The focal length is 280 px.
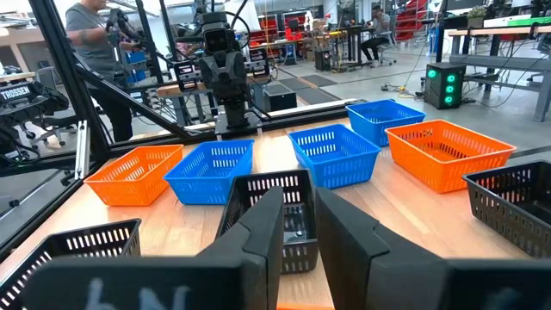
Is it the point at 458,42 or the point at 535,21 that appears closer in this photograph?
the point at 535,21

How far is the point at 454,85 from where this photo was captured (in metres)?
3.320

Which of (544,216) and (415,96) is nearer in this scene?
(544,216)

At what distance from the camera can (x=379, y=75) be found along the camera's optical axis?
4681 mm

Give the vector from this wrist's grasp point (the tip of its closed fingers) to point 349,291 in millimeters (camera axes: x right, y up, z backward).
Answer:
(10, -18, 35)

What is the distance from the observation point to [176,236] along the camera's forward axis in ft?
1.263

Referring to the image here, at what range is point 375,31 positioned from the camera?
4650mm

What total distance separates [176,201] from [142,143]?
35.6 centimetres

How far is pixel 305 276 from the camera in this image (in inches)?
11.39

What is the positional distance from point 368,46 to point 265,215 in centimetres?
524.9

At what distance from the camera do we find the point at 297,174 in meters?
0.404

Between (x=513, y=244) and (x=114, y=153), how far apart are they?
0.807 m

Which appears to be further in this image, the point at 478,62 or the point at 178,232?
the point at 478,62

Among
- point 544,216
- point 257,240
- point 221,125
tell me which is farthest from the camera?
point 221,125

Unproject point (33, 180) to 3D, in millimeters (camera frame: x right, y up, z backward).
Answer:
(-2221, -230, -2527)

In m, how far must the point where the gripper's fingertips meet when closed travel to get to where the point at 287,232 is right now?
0.261

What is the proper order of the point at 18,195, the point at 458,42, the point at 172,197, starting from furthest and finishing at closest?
the point at 458,42 > the point at 18,195 > the point at 172,197

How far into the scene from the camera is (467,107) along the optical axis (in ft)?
11.246

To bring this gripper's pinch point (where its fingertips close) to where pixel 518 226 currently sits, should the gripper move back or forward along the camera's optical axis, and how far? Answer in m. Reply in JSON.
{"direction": "forward", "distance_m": 0.168}

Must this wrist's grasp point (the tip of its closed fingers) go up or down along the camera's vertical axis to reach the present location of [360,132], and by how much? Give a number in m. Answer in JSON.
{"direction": "up", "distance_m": 0.071}

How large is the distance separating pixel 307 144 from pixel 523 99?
4.175 metres

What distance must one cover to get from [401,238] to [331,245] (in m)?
0.027

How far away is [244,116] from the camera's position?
744mm

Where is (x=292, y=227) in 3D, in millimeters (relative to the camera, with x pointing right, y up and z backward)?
(23, -95, -366)

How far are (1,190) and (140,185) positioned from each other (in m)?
2.866

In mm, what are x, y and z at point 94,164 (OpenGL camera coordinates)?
(-456, -22, -697)

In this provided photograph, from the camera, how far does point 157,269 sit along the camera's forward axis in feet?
0.110
